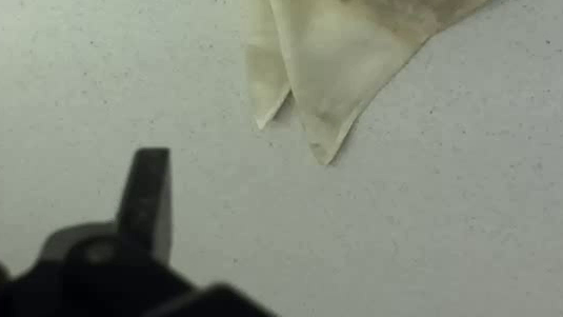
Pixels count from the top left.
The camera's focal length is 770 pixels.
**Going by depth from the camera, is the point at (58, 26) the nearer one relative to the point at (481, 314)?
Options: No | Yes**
Yes

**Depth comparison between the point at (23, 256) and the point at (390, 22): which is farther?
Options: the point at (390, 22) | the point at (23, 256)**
the point at (23, 256)

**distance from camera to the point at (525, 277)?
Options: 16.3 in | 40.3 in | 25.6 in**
25.6 in

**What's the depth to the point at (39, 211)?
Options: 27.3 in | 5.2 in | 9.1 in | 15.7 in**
27.3 in

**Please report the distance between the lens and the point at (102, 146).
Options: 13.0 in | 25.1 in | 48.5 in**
25.1 in

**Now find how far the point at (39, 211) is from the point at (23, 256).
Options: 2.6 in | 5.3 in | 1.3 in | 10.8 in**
2.6 in

